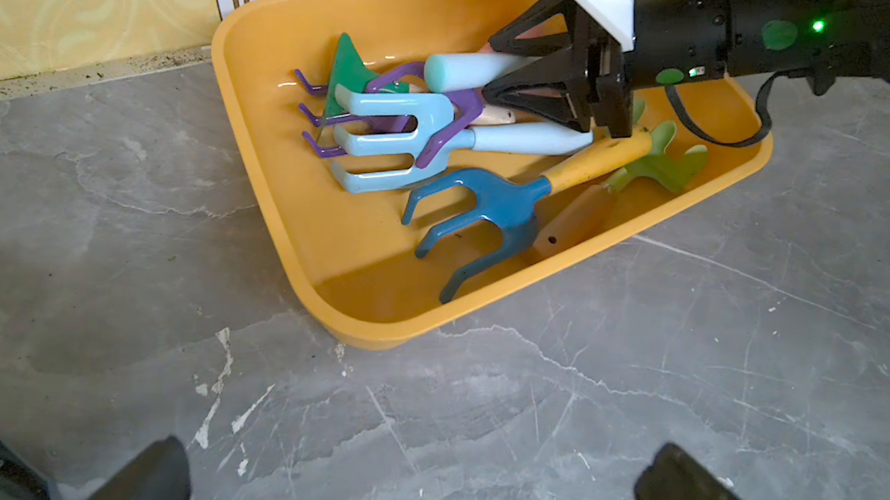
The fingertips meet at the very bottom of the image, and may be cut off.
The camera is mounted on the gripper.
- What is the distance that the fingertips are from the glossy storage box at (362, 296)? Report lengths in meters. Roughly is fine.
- 0.21 m
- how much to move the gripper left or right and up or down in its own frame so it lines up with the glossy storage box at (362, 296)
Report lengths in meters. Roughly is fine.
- 0.03 m left, 0.10 m down
